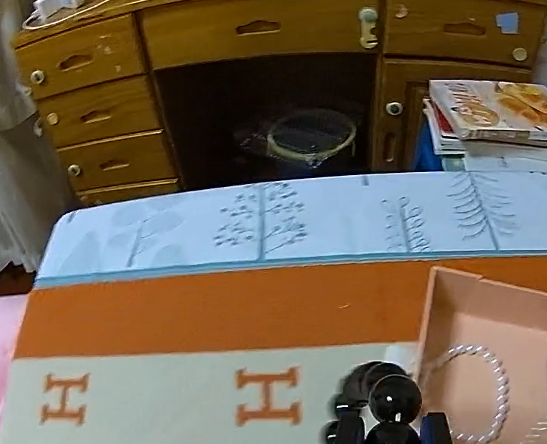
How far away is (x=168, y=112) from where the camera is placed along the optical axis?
107.1 centimetres

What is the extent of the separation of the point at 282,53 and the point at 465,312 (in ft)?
2.46

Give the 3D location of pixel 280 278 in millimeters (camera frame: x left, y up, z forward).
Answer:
(-6, -46, 373)

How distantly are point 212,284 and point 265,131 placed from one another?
37.03 inches

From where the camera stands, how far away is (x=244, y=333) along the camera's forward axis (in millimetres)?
342

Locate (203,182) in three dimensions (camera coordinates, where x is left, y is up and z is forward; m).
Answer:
(0.200, 0.114, 1.285)

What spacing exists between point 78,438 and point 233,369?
0.452 ft

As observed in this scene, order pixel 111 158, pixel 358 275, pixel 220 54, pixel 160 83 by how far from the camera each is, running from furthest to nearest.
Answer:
pixel 111 158 > pixel 160 83 > pixel 220 54 > pixel 358 275

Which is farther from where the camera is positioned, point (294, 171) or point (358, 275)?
point (294, 171)

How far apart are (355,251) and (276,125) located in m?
0.95

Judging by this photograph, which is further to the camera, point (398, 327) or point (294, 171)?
point (294, 171)

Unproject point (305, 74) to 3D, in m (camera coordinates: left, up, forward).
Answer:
(-0.072, 0.414, 1.225)

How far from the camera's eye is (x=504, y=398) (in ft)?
0.87

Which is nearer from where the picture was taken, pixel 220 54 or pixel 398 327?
pixel 398 327

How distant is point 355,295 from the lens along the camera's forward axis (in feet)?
1.15

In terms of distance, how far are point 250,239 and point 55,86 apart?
0.85m

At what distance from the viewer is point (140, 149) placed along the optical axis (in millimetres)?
1113

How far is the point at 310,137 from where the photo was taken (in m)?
1.22

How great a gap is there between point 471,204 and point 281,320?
0.22m

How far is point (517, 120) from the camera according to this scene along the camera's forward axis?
672 mm

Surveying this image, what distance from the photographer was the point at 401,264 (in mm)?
366

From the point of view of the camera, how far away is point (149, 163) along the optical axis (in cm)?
114.4

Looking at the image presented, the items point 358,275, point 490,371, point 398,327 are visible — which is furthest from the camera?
point 358,275
